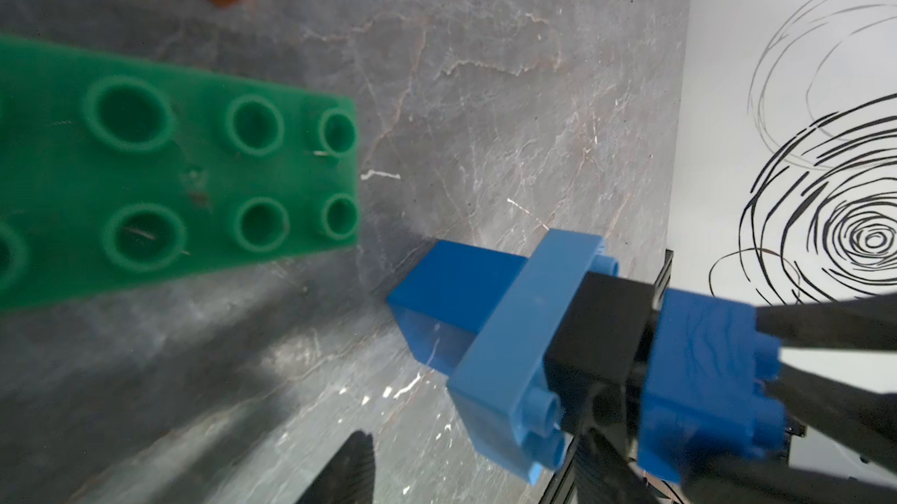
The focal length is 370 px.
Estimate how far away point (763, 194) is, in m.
0.536
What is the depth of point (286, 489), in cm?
10.3
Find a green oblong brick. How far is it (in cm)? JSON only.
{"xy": [146, 169], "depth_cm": 5.5}
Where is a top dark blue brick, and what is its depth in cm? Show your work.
Position in the image: (704, 382)
Opposite edges: (707, 452), (728, 301)
Span in pixels = sqrt((728 - 707)^2 + (452 - 301)^2) = 152 px
Physical span: about 3.3 cm
Depth = focal length * physical span / span in pixels = 370 * 3.3 / 152 = 8.0 cm
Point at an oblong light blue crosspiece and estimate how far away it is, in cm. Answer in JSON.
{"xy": [520, 360], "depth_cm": 8.9}
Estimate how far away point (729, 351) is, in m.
0.081
